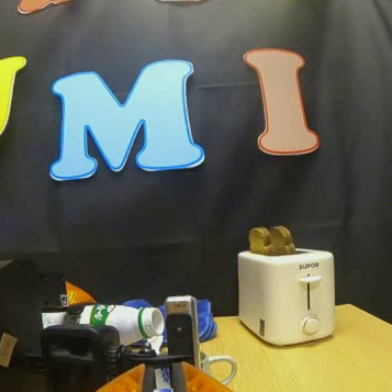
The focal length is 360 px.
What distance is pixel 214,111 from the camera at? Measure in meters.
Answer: 0.81 m
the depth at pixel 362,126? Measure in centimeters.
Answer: 80 cm
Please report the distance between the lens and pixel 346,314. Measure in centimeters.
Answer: 64 cm
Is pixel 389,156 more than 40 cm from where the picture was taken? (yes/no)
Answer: Yes
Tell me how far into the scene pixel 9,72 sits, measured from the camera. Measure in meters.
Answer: 0.81 m
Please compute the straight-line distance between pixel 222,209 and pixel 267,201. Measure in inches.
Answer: 4 in
